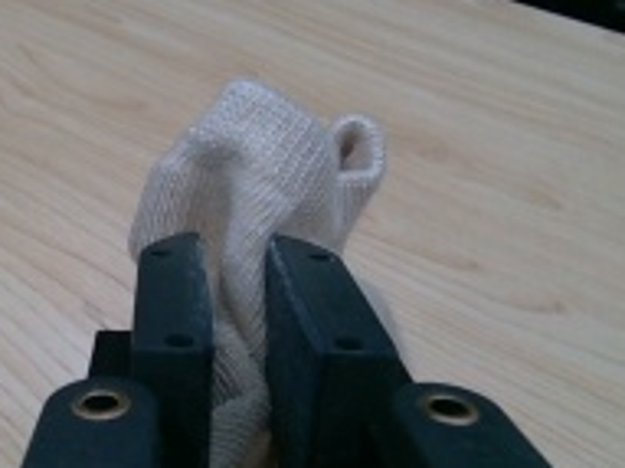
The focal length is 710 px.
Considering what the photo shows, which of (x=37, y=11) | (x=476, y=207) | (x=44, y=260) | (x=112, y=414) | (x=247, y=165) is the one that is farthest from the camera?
(x=37, y=11)

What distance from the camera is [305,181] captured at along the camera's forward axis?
0.117 meters

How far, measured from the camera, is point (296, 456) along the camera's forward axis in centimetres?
8.1

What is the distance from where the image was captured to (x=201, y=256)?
97 millimetres

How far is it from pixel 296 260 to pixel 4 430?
0.157 metres

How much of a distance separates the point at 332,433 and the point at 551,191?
282 millimetres

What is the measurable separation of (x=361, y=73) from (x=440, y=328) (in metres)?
0.179

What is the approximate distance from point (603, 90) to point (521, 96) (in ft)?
0.151

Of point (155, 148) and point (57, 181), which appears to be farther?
point (155, 148)

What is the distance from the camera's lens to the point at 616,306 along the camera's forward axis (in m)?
0.288

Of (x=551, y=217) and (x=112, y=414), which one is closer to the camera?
(x=112, y=414)

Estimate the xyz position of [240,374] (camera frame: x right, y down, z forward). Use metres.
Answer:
(-0.010, 0.020, 0.100)

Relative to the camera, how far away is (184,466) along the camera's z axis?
0.075 meters

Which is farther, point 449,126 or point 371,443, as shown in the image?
point 449,126

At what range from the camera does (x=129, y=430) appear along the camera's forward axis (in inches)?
2.50

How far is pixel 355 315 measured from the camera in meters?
0.084

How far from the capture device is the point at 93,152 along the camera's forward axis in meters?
0.321

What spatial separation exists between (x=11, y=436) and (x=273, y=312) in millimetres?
151

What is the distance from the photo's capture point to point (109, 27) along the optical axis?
0.410 metres

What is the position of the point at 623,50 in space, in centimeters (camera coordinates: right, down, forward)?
(17.0, -10.2, 44.5)

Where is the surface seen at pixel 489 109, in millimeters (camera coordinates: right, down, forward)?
(86, -62, 384)

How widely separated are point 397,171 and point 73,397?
0.277 metres

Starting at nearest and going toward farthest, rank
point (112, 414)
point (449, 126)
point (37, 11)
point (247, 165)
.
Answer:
point (112, 414)
point (247, 165)
point (449, 126)
point (37, 11)
